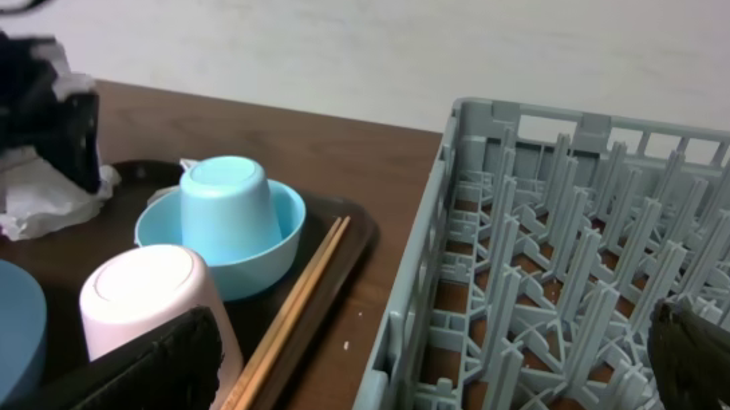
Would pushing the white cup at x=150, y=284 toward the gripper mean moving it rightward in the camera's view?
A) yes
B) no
A
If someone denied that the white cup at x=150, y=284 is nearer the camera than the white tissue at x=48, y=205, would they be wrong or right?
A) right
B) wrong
B
